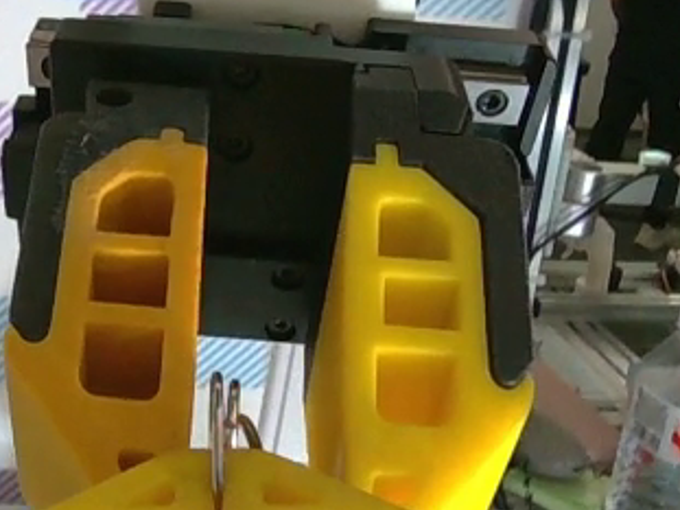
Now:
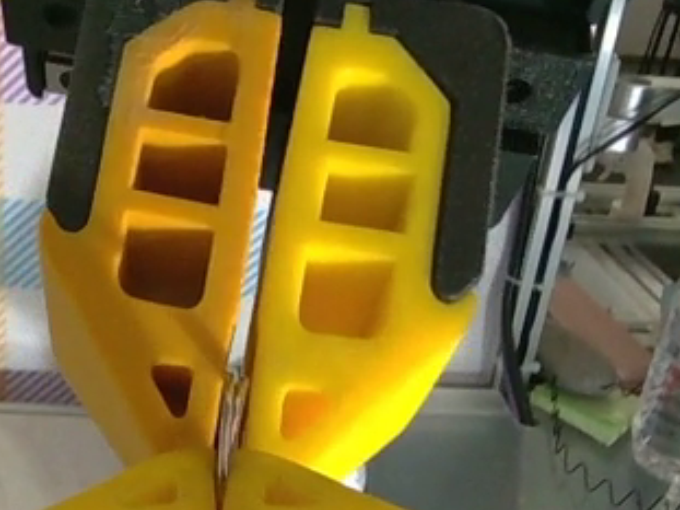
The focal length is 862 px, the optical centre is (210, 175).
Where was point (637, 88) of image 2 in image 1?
[589, 175]
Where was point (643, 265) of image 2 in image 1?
[610, 342]
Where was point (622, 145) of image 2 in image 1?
[578, 229]
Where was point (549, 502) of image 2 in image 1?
out of view
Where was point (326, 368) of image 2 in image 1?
moved
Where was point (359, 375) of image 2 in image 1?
moved
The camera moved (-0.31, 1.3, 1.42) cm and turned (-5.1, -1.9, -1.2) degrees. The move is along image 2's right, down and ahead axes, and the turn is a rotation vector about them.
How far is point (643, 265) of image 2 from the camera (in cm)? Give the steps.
Same point in image 1: (610, 342)
Lens distortion: small
With the camera's turn undone = (610, 342) rotated by (5.1, 1.9, 1.2) degrees = (637, 274)
Disparity in y = 274 − 265 = 9 px, too small to triangulate
Estimated depth ≈ 109.5 cm
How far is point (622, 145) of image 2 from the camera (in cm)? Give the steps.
Same point in image 1: (578, 229)
Lens distortion: small
With the camera's turn undone = (578, 229) rotated by (5.1, 1.9, 1.2) degrees = (611, 161)
Disparity in y = 161 − 145 = 16 px
Pixels from centre = 161 − 175 = -14 px
Depth = (focal length × move down − pixels from centre × move ahead) / disparity = (862 × 1.3 − (-14) × 1.42) / 16 = (1120.6 − (-19.88)) / 16 = 1140.48 / 16 = 71.3 cm
